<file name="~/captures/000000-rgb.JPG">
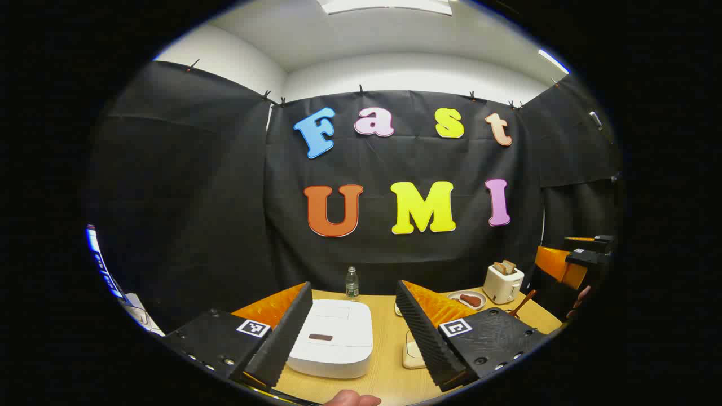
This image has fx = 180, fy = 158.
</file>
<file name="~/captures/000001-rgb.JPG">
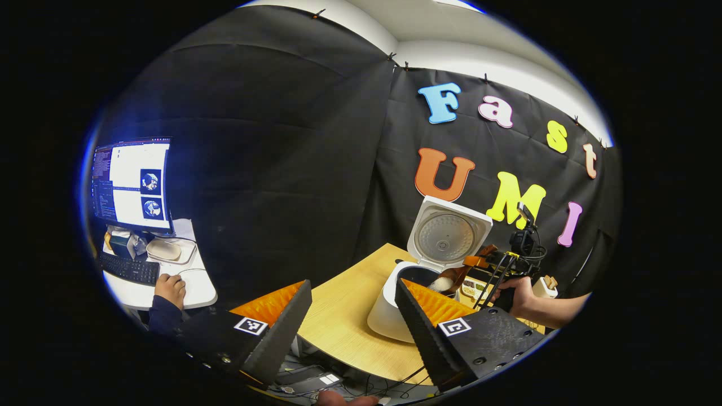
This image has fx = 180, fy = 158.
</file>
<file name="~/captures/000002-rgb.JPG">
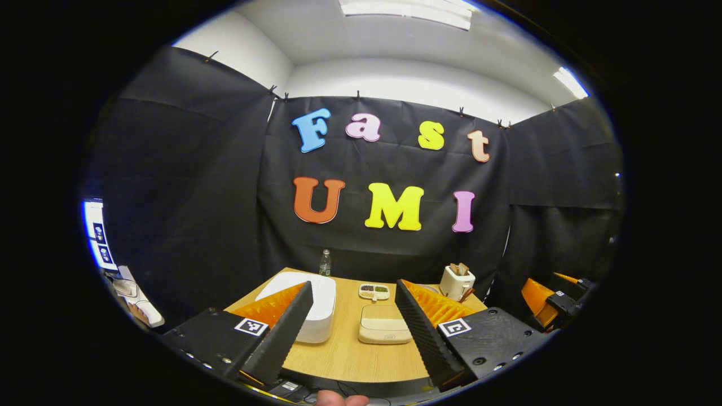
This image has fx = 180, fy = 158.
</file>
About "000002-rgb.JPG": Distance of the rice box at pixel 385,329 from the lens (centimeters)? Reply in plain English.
The depth of the rice box at pixel 385,329 is 46.1 centimeters.

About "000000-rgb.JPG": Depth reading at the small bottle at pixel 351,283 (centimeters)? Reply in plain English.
From where the picture was taken, the small bottle at pixel 351,283 is about 64.9 centimeters away.

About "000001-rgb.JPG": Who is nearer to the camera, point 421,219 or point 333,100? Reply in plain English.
Weighing point 421,219 against point 333,100 for camera distance, the nearer is point 421,219.

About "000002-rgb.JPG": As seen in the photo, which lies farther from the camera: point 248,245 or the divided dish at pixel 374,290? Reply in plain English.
Of point 248,245 and the divided dish at pixel 374,290, the more remote from the camera is point 248,245.

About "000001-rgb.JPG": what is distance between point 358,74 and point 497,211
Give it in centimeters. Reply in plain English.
The distance from point 358,74 to point 497,211 is 106.5 centimeters.

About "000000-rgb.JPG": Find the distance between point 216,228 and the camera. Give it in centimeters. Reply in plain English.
The camera's distance to point 216,228 comes out to 60.1 centimeters.

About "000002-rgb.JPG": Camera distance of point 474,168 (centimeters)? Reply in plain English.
From the lens, point 474,168 is about 95.4 centimeters away.

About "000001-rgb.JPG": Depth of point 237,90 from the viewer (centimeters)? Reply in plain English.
The distance between the lens and point 237,90 is 38.6 centimeters.

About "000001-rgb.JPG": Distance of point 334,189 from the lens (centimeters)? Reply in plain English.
The depth of point 334,189 is 84.5 centimeters.

